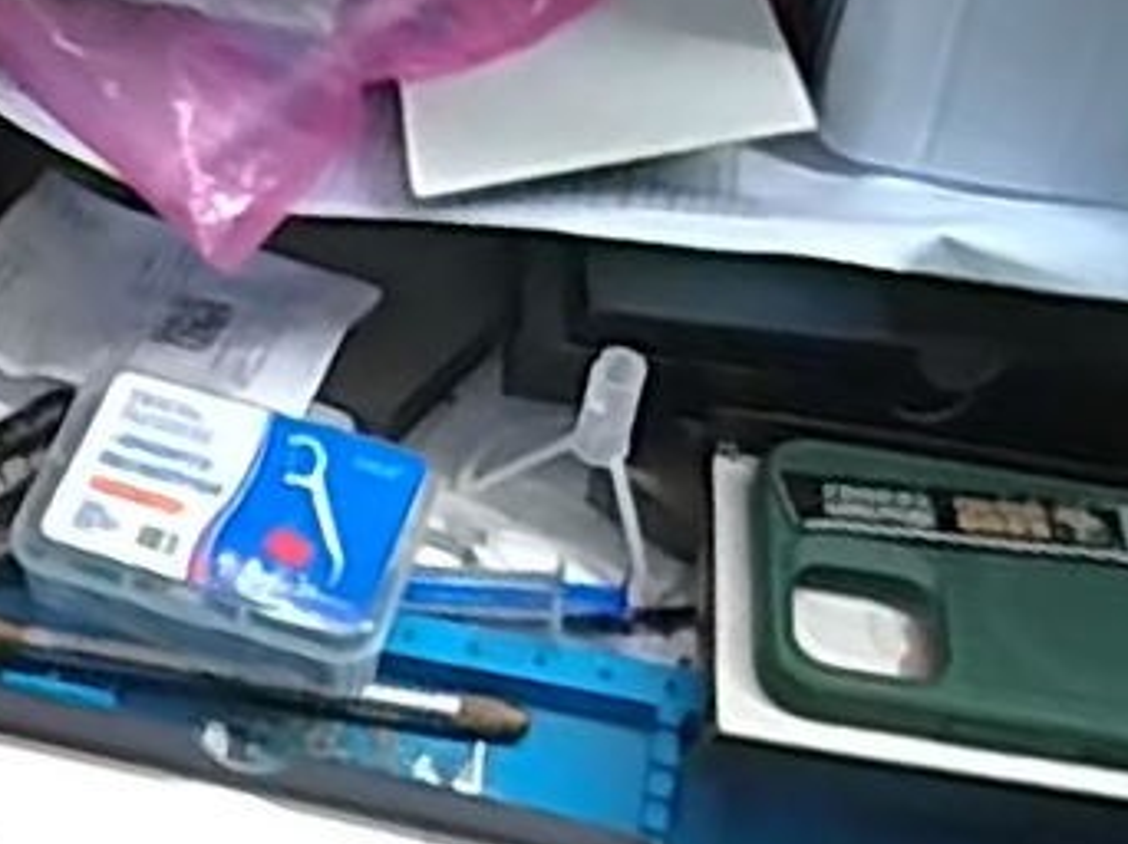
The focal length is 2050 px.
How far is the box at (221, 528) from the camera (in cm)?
45.7
